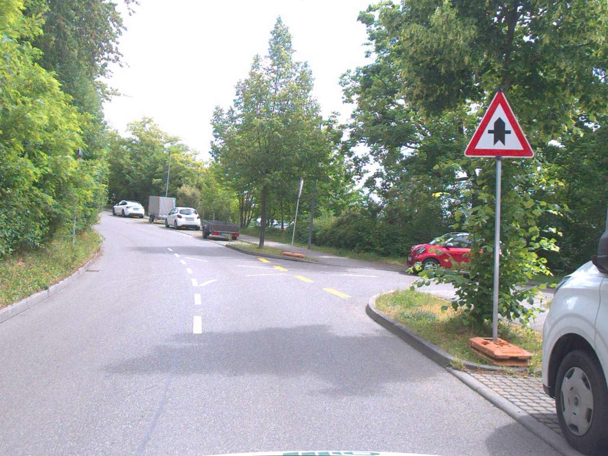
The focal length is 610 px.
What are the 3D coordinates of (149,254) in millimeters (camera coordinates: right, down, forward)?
(-5769, 955, 22872)

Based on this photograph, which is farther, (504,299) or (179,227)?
(179,227)

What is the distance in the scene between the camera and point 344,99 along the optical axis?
1245 inches

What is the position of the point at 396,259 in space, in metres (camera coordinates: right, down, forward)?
(3.74, 1.22, 24.89)

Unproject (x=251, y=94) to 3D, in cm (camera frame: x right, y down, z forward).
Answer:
(-220, -536, 2583)

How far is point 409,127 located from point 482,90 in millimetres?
15727

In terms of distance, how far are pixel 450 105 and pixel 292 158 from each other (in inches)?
660

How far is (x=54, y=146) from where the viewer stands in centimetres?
1301

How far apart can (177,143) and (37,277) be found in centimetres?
5964

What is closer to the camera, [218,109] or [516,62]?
[516,62]

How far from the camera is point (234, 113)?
88.2ft

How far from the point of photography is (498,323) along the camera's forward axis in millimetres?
8400

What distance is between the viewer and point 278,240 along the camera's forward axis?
113 feet

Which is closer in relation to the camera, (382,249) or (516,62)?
(516,62)

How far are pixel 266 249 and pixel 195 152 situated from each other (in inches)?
1440

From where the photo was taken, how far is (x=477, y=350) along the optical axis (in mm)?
7195

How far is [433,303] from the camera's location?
11474 millimetres

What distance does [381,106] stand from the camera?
28.0 m

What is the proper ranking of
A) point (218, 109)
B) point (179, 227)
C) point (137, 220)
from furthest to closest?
point (137, 220)
point (179, 227)
point (218, 109)

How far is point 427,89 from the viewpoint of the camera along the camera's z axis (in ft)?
29.3

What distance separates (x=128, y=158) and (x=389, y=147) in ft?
142

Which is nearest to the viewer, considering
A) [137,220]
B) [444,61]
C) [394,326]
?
[444,61]

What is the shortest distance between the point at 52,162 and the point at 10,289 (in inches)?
128
